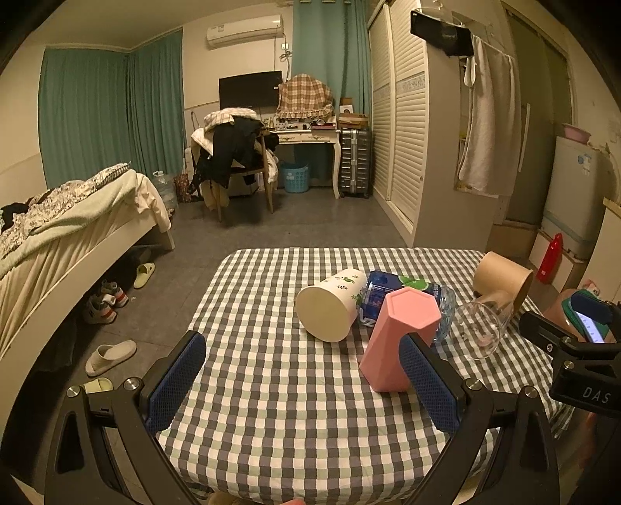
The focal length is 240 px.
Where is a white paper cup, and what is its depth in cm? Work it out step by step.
Pixel: (326, 307)
Opposite edges: (298, 294), (357, 309)
Size in the image = √((357 - 298)² + (309 - 294)²) = 61 px
Real size ≈ 6.8 cm
Depth = focal length · real size / size in the image = 240 · 6.8 / 61 = 26.8 cm
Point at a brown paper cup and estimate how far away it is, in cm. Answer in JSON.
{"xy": [496, 272], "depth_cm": 26.7}
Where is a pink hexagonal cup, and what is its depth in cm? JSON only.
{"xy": [408, 309], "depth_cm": 18.0}
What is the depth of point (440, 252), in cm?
43.3
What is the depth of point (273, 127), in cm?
214.4
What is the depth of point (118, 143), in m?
2.220
